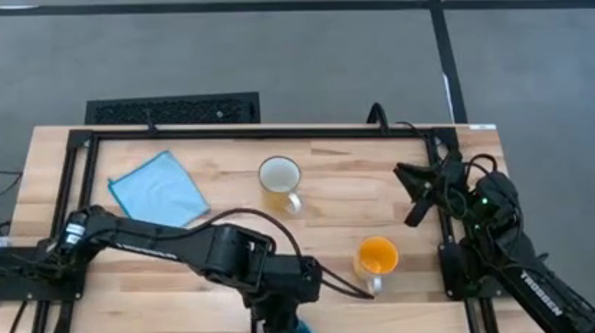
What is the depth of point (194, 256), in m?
0.60
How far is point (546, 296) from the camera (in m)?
0.81
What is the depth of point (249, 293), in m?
0.66
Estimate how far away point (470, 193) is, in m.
0.89
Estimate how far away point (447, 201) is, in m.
0.90
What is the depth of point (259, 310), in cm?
69.8
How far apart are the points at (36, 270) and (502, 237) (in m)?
0.88
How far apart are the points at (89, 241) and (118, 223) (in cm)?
4.6
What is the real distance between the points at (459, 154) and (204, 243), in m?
0.61
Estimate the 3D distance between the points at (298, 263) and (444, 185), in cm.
40.3
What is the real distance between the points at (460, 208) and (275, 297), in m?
0.44
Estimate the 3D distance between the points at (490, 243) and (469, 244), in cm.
8.2
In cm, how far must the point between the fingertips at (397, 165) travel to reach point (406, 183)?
4.2
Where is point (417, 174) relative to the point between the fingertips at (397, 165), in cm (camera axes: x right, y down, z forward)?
4.1, 1.8, -0.3
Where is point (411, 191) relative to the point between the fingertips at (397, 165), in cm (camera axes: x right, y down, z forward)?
2.5, 5.4, -1.6
